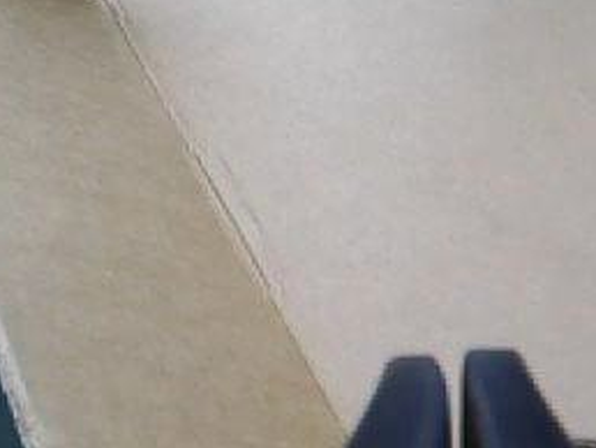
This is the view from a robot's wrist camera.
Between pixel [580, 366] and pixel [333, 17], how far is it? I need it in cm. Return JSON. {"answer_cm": 17.5}
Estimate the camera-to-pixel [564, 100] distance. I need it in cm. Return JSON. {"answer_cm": 38.8}
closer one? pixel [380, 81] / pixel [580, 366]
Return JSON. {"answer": "pixel [580, 366]"}
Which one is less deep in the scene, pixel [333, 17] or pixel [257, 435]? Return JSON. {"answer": "pixel [257, 435]"}
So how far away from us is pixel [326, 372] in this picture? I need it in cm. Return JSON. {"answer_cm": 33.1}
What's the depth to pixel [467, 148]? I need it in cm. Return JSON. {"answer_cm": 37.9}
